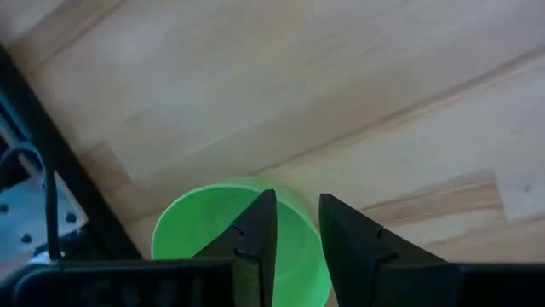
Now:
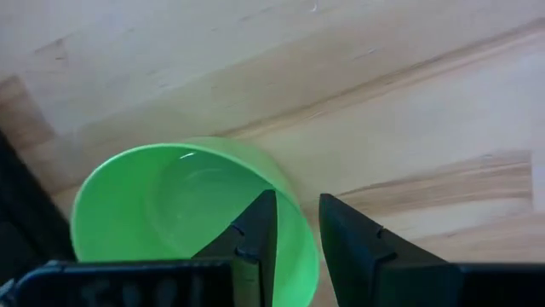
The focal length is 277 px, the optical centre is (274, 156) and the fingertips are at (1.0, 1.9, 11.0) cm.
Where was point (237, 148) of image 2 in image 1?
[265, 183]
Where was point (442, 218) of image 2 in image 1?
[432, 229]
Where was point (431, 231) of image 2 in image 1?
[425, 240]
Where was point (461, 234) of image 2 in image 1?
[450, 242]
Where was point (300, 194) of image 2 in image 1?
[316, 215]
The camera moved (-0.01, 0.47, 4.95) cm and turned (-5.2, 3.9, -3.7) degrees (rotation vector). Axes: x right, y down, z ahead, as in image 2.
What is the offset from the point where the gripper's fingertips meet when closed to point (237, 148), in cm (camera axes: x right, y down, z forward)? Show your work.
Match in image 1: (265, 183)
Lens distortion: small
Corrected for the turn = (265, 183) rotated by (5.2, -3.9, 3.7) degrees = (245, 157)
Parallax in y = 157 - 148 = 9 px, too small to triangulate
Estimated depth ≈ 14.3 cm
Right of the camera = (x - centre x) · depth / focal length = (237 - 274) · 14.3 / 277 = -1.9 cm
Down from the camera = (y - centre y) · depth / focal length = (148 - 156) · 14.3 / 277 = -0.4 cm
From the fingertips = (right, down, depth) - fingertips = (-1.9, -0.4, 14.3) - (1.0, 1.9, 11.0) = (-2.9, -2.3, 3.3) cm
Between the fingers? no
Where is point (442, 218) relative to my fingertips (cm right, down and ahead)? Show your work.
Match in image 1: (432, 229)
Lens distortion: small
Corrected for the turn = (432, 229) rotated by (5.2, -3.9, 3.7) degrees = (401, 209)
Parallax in x = 401 - 442 = -41 px
Pixels from centre = 401 - 274 = 127 px
Depth = (focal length · move right - pixels from centre · move ahead) / parallax = (277 · (-0.01) - 127 · 4.95) / (-41) = (-2.77 - 628.65) / (-41) = -631.42 / (-41) = 15.4 cm
Right of the camera = (x - centre x) · depth / focal length = (442 - 274) · 15.4 / 277 = 9.3 cm
Down from the camera = (y - centre y) · depth / focal length = (218 - 156) · 15.4 / 277 = 3.4 cm
From the fingertips = (right, down, depth) - fingertips = (9.3, 3.4, 15.4) - (1.0, 1.9, 11.0) = (8.3, 1.5, 4.4) cm
Between the fingers? no
